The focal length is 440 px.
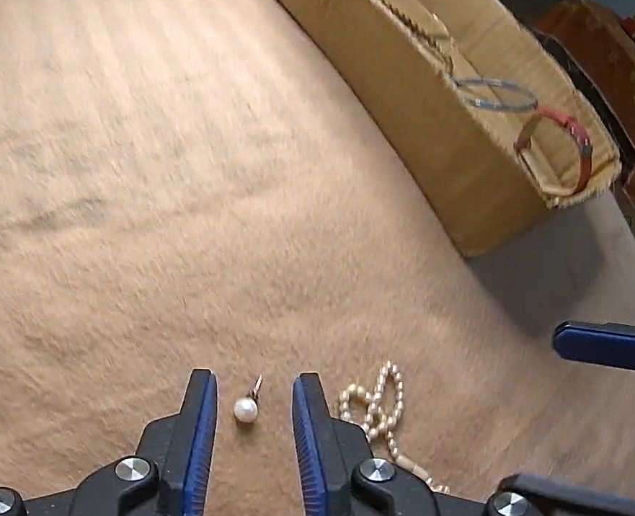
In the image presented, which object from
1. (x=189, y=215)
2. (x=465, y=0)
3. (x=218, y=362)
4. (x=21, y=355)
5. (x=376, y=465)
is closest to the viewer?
(x=376, y=465)

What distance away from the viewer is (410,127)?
22.9 centimetres

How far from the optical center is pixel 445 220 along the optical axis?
0.776 feet

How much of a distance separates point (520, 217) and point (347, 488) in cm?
16.3

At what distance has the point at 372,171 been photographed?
0.234m

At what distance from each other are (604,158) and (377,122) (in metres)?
0.188

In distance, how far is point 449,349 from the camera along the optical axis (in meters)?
0.209

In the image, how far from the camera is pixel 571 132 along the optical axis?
0.246 metres

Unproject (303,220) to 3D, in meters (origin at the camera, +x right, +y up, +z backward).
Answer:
(-0.006, 0.017, -0.201)

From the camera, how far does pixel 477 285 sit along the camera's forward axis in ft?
0.771

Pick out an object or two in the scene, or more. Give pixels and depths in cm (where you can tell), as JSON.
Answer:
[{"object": "small pearl earring", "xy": [244, 409], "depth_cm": 15.1}, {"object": "cardboard box", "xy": [430, 107], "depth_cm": 20.9}, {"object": "pearl necklace", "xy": [376, 406]}]

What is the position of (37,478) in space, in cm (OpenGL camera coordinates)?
(-9.1, -7.4, -11.3)

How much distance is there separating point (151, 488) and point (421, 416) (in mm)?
143

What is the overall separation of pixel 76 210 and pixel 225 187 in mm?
66

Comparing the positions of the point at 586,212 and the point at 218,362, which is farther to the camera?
the point at 586,212

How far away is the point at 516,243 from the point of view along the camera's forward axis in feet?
0.879

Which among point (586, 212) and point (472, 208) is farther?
point (586, 212)

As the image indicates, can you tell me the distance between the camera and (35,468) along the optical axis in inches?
4.51
